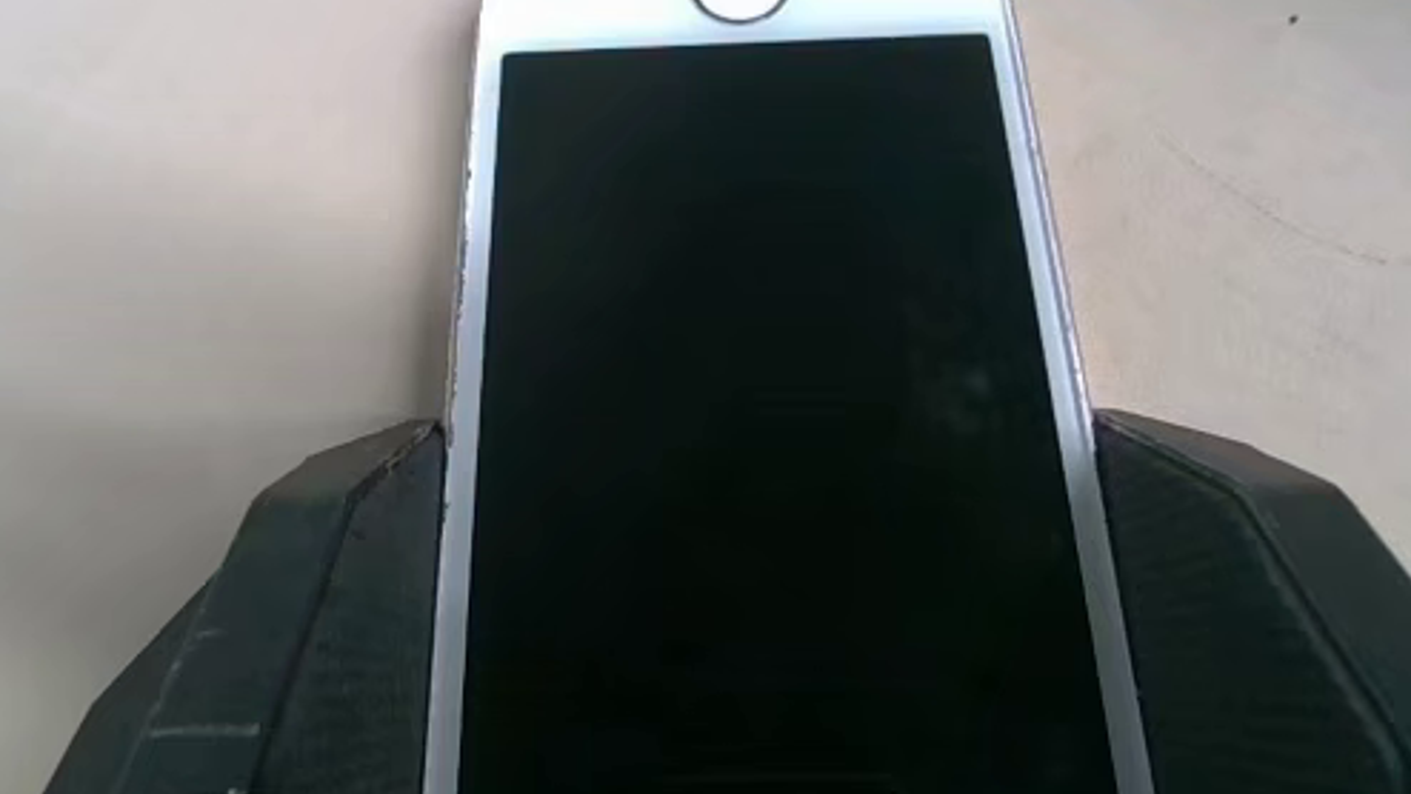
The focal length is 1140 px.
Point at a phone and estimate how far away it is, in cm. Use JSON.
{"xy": [704, 724], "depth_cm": 8.7}
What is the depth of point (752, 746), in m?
0.086
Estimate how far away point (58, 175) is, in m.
0.124
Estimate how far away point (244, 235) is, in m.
0.119
